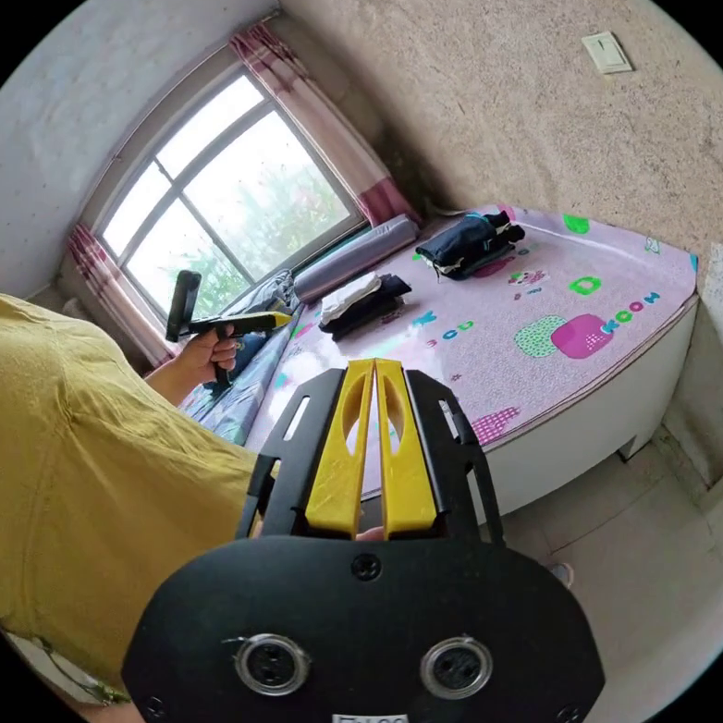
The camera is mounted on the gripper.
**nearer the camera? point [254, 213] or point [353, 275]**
Point [353, 275].

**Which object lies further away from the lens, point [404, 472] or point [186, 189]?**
Point [186, 189].

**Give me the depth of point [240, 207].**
1.94 meters.

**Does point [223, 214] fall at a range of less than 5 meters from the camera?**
Yes.

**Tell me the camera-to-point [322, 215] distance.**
2.01 meters.

